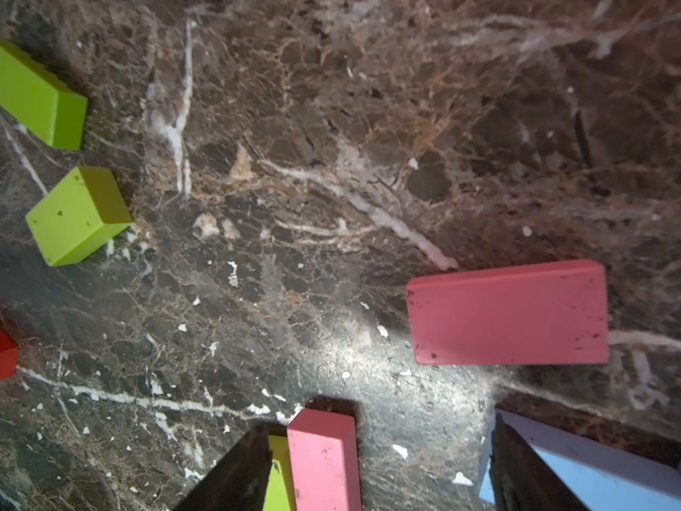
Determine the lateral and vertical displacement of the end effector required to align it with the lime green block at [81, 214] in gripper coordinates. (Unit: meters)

0.152 meters left and 0.044 meters up

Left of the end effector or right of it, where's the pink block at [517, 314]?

Right

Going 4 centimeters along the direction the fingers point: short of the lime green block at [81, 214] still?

Yes

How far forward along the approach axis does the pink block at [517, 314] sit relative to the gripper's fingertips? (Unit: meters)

About 0.017 meters

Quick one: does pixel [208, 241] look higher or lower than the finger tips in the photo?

Higher

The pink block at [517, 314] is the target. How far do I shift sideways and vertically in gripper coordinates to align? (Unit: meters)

0.044 meters right and 0.034 meters up

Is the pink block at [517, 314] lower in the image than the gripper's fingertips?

No

